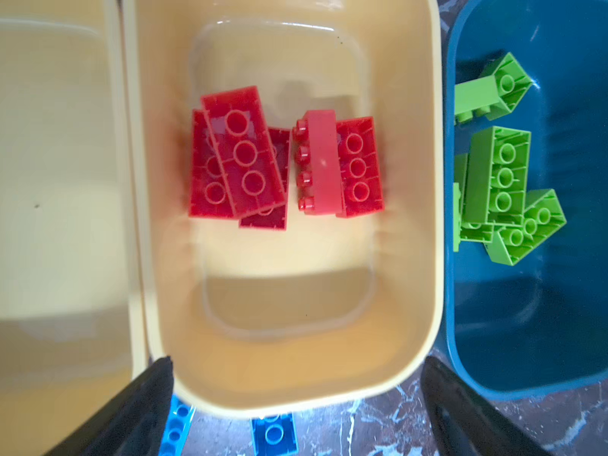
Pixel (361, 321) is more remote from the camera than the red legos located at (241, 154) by 55 mm.
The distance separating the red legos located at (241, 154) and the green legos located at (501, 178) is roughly 187 mm.
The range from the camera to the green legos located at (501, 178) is 192 mm.
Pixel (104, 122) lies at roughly 166 mm from the camera.
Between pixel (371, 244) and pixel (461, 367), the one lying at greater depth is pixel (371, 244).
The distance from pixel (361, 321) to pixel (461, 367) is 68 mm.
